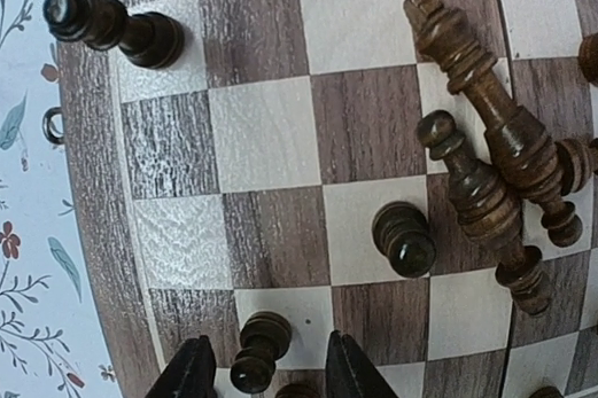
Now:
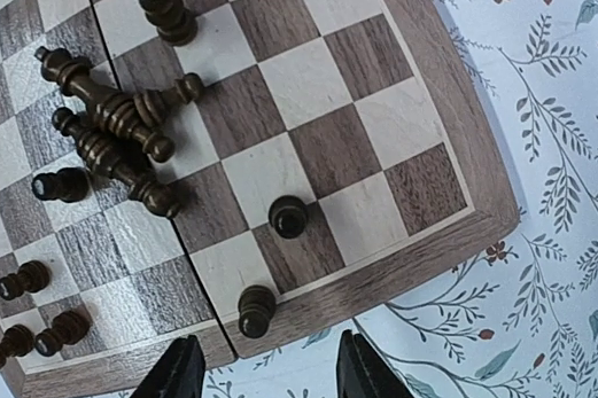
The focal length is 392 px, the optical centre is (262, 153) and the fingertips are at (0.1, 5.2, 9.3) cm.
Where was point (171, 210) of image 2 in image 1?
[544, 308]
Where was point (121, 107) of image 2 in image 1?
[552, 159]
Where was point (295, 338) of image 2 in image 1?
out of view
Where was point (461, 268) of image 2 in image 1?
out of view
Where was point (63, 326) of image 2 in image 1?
out of view
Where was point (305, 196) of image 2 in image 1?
out of view
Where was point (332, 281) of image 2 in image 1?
out of view
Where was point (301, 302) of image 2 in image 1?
out of view
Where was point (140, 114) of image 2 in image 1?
[574, 179]
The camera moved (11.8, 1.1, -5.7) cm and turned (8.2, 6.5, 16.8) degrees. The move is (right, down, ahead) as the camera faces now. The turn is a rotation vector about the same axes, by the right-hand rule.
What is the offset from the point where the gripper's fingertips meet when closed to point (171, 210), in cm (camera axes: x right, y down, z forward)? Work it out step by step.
Same point in image 1: (544, 308)
Lens distortion: too large to triangulate
Estimated depth ~ 14.8 cm
Right of the camera = (x - centre x) * depth / focal length = (171 - 262) * 14.8 / 392 = -3.4 cm
Down from the camera = (y - centre y) * depth / focal length = (210 - 153) * 14.8 / 392 = 2.2 cm
Offset = (right, down, depth) - fingertips = (-3.4, 2.2, 14.8) - (0.1, 5.2, 9.3) = (-3.5, -3.0, 5.5) cm
Between the fingers? no
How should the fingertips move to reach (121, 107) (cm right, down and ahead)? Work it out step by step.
Same point in image 1: (552, 159)
Lens distortion: too large to triangulate
Estimated depth ~ 14.6 cm
Right of the camera ~ -5.5 cm
Down from the camera ~ -1.8 cm
Offset = (right, down, depth) - fingertips = (-5.5, -1.8, 14.6) - (0.1, 5.2, 9.3) = (-5.6, -7.0, 5.3) cm
Between the fingers? no
